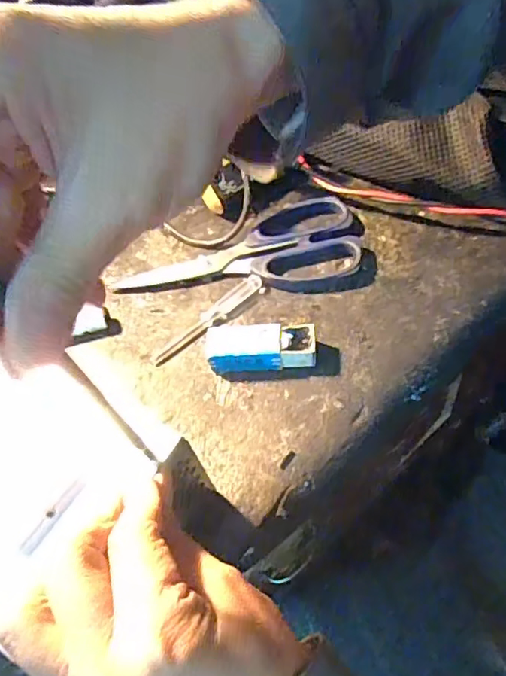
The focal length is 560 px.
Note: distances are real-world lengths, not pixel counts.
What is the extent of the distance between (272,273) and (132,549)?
0.238 metres

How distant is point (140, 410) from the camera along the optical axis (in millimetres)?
357

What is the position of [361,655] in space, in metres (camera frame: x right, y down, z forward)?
(0.071, 0.207, 0.361)

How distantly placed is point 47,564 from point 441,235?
31.8 cm

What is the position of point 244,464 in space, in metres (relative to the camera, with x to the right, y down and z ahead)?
(-0.004, 0.074, 0.324)

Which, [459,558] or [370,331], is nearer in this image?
[370,331]

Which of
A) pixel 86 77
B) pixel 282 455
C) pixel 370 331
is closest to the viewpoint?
pixel 86 77

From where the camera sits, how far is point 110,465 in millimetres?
254

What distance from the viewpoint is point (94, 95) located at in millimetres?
154

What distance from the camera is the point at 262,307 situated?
1.263 ft

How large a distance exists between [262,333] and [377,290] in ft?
0.285

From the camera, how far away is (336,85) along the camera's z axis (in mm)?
213

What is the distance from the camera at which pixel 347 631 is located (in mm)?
372

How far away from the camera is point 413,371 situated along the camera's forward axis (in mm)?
342

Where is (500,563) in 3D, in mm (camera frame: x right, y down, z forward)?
(187, 171, 416)

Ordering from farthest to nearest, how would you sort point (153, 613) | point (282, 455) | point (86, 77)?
point (282, 455) → point (153, 613) → point (86, 77)

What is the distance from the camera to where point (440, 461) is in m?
0.484

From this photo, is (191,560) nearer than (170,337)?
Yes

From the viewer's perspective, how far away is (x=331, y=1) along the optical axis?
7.46 inches

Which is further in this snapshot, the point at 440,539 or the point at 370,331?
the point at 440,539

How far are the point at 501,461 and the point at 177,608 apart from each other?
396 mm

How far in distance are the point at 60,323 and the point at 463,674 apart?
366 millimetres

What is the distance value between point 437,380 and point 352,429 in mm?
66
